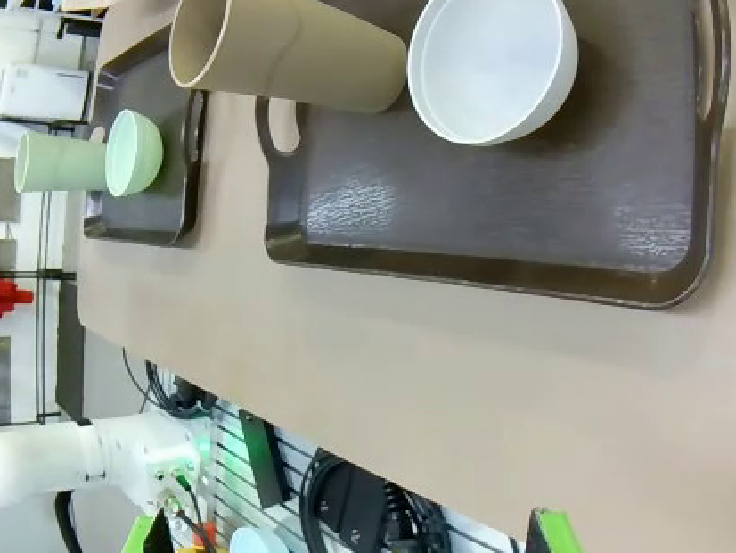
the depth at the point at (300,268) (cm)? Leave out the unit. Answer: 58.3
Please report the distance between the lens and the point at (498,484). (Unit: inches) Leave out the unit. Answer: 16.1
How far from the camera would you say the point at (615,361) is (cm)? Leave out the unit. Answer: 35.3
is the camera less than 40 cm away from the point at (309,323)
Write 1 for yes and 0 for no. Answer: 0
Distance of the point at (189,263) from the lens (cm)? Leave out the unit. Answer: 75.0
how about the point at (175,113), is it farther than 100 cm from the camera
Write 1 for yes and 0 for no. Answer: 0
